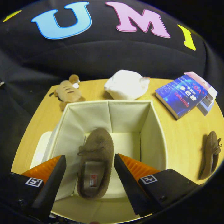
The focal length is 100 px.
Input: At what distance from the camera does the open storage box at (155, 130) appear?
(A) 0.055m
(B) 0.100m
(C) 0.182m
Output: C
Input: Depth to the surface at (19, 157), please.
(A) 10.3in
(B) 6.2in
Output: A
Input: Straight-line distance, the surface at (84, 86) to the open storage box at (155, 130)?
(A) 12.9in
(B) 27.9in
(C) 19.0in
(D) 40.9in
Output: C
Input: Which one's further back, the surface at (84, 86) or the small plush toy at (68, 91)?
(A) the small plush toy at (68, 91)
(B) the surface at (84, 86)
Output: B
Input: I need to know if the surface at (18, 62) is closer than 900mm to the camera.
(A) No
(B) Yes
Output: B
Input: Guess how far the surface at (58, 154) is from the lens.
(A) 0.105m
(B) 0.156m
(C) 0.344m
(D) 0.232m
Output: B
